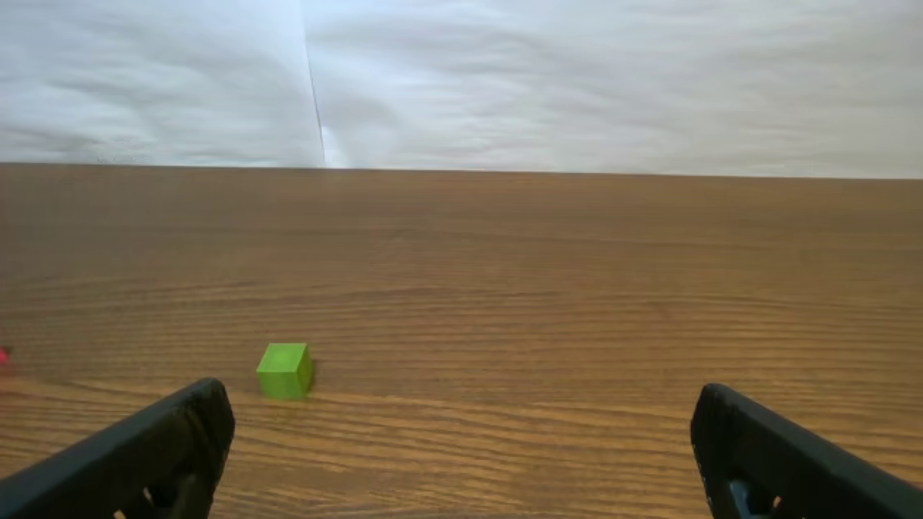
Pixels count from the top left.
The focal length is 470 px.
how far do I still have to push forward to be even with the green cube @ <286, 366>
Something like 165 mm.
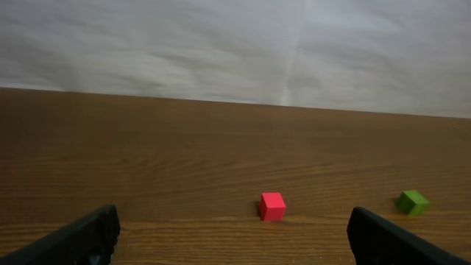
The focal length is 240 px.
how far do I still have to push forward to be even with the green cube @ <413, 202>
Something like 218 mm.
